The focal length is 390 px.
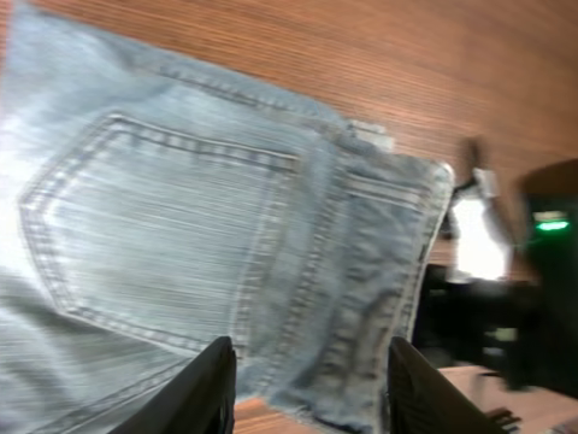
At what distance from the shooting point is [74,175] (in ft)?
0.807

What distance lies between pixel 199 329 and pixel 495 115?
35.0 centimetres

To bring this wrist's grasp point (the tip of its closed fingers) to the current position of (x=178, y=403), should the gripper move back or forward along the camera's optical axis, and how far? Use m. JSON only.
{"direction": "back", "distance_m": 0.032}

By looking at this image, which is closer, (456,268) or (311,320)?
(456,268)

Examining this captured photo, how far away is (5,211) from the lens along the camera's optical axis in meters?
0.237

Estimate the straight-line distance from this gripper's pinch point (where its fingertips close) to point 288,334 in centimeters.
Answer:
20.4

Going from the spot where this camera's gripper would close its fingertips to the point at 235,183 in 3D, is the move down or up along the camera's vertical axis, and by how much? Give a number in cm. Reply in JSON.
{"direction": "up", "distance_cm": 5.7}

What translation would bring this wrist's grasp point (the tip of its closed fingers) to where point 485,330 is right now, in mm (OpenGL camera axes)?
(111, -33, -127)

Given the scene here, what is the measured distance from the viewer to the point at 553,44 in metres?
0.406

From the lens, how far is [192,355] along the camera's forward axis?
27.7 cm

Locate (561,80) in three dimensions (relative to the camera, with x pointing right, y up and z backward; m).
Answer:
(0.312, 0.156, -0.423)

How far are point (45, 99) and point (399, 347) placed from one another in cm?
24.5

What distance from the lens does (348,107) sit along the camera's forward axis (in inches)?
12.51

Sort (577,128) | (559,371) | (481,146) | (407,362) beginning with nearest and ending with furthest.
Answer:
(407,362), (559,371), (481,146), (577,128)

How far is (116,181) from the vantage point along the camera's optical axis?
0.835ft

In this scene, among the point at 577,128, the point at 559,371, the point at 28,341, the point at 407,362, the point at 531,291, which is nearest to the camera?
the point at 407,362

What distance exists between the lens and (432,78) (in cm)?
34.7

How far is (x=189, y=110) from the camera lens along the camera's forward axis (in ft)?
0.869

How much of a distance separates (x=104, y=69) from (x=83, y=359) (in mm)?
182

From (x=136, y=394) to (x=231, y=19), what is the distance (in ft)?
0.855

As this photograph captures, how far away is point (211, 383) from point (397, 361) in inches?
1.52

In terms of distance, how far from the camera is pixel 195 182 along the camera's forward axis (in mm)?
272

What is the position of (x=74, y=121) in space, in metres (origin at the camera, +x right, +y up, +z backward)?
(-0.129, 0.058, -0.243)

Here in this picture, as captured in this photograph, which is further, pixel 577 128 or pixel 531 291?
pixel 577 128

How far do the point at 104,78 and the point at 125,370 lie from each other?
187 millimetres

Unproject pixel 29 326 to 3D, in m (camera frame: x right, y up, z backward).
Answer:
(-0.157, -0.066, -0.245)
